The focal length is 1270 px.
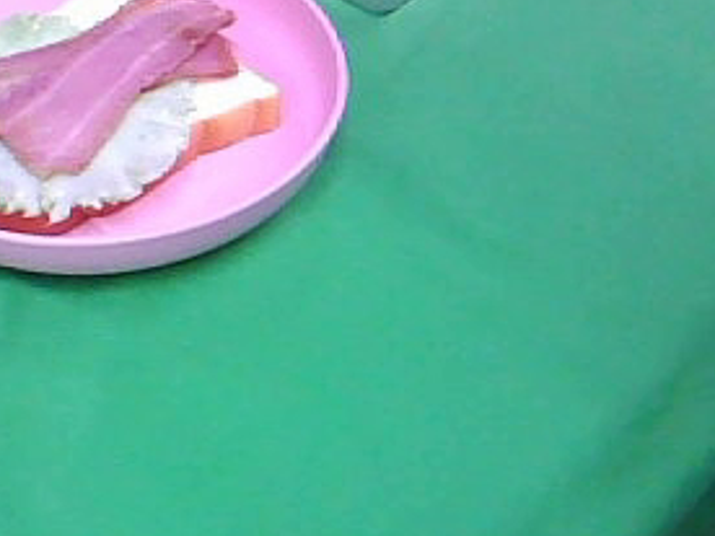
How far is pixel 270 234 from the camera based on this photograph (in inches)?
20.04

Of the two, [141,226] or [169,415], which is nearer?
[169,415]

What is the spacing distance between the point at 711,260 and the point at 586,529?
0.138 m

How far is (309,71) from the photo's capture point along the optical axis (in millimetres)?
550

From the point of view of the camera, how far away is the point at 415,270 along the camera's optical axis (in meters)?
0.504

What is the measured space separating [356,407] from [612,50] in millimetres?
245

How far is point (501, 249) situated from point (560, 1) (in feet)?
0.568

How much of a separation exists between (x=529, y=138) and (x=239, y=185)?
0.129 meters

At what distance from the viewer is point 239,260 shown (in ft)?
1.631

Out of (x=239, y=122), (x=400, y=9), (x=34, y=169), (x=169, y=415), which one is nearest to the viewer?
(x=169, y=415)

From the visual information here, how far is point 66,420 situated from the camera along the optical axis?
1.426ft

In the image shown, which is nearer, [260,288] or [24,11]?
[260,288]

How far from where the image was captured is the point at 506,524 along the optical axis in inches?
16.90

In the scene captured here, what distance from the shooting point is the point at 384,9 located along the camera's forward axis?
2.020 feet

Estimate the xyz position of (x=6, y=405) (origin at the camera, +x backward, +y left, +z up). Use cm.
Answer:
(-43.7, 12.3, -4.8)

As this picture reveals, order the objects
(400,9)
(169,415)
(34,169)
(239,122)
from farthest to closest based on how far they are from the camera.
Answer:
(400,9), (239,122), (34,169), (169,415)

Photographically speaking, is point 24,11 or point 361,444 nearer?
point 361,444

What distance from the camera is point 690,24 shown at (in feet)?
2.069

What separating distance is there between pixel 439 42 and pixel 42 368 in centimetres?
25.7

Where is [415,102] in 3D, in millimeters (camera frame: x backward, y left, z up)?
(-575, -25, 72)

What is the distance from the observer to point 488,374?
0.471 meters

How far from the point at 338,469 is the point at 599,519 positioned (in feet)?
0.290

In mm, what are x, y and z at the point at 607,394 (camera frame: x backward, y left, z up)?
(-472, -88, -46)
